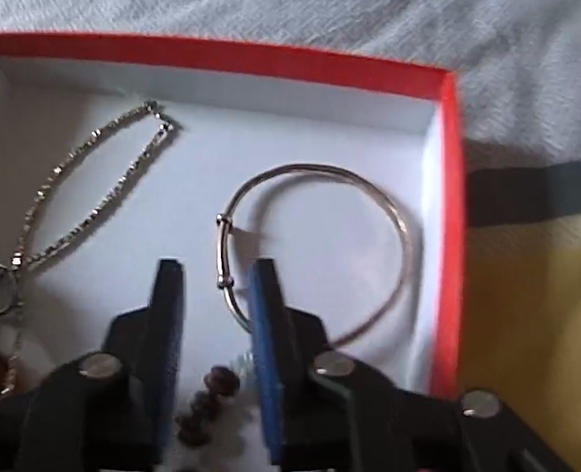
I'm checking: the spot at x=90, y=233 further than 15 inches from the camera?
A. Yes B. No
B
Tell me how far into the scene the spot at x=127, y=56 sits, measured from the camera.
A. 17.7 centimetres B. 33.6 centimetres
A
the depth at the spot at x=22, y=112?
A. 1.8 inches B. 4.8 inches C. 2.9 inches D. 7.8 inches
D
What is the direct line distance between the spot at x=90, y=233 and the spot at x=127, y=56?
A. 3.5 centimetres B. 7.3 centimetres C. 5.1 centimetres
B
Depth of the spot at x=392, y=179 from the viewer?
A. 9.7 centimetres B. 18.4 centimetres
B
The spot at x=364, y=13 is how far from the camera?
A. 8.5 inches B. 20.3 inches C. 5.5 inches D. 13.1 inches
A
